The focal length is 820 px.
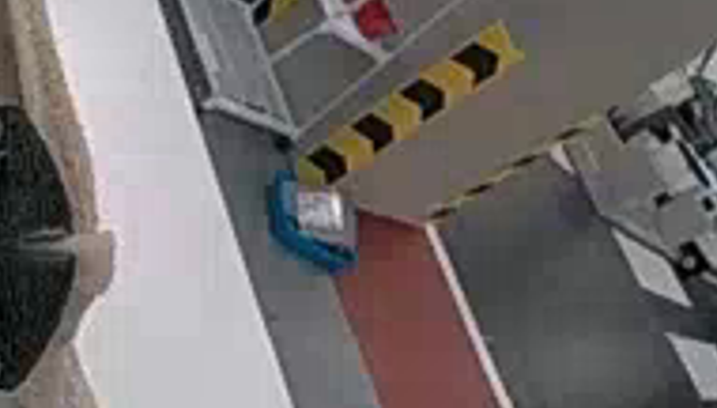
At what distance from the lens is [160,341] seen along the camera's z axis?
526mm

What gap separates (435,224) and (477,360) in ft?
2.25

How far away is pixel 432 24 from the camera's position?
7.726ft

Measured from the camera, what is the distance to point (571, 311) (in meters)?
4.51

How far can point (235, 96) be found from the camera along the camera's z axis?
2.43 meters

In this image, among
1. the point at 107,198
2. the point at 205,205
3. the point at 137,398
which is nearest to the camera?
the point at 137,398

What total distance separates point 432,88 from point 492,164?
0.64 metres

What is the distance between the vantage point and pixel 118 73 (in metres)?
0.65

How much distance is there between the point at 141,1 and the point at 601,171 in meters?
6.79

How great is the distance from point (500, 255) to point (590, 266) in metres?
1.66

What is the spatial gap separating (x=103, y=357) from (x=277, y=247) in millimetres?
1873

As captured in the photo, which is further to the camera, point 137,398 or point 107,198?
point 107,198

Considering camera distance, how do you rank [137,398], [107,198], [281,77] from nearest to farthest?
[137,398] → [107,198] → [281,77]

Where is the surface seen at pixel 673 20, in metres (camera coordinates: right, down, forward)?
(0.954, -0.554, 2.521)

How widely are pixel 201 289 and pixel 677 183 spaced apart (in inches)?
329.79

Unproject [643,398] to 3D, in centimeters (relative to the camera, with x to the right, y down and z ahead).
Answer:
(166.5, 114.3, 476.6)

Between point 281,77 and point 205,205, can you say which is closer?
point 205,205

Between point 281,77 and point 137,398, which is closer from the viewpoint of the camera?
point 137,398

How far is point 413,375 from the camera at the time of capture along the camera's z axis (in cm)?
262.6

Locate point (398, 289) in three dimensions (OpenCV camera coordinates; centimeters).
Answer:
(13.6, 30.1, 287.8)

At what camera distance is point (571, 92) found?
2692 mm

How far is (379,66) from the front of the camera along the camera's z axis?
7.995 ft

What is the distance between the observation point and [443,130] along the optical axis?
2.62m
